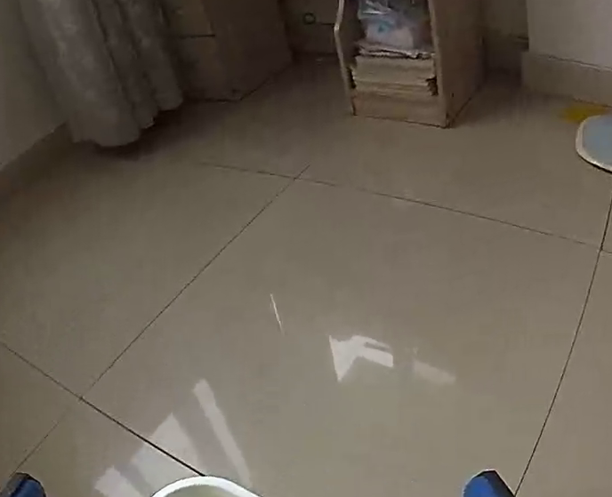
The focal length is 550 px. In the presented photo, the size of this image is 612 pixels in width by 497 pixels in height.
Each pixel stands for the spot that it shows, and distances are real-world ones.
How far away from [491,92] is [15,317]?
45.95 inches

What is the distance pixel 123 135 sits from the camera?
1281 mm

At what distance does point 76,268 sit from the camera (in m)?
0.998

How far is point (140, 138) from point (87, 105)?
0.677ft

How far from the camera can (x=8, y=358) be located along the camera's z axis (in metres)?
0.837

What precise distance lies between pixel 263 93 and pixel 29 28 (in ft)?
2.110

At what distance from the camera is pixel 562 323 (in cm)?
69.1

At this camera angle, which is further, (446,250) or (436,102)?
(436,102)

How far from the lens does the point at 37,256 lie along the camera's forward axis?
1067 mm

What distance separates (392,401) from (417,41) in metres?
0.773

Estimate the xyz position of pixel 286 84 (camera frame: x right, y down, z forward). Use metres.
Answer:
(-0.047, -0.459, 1.489)

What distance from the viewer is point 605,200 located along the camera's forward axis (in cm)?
87.6

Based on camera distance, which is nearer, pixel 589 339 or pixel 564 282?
pixel 589 339

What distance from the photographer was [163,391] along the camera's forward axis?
2.383ft

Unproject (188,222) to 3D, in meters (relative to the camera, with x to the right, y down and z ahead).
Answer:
(-0.225, -0.052, 1.042)

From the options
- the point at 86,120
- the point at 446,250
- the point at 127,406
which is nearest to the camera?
the point at 127,406

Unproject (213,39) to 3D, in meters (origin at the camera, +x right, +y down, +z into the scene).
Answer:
(-0.227, -0.551, 1.347)

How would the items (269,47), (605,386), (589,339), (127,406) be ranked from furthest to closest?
(269,47) → (127,406) → (589,339) → (605,386)

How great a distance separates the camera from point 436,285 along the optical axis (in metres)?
0.794

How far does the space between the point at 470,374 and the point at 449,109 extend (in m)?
0.680

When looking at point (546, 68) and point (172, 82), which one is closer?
point (546, 68)

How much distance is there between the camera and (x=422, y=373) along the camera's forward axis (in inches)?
26.65

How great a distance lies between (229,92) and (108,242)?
1.979 ft
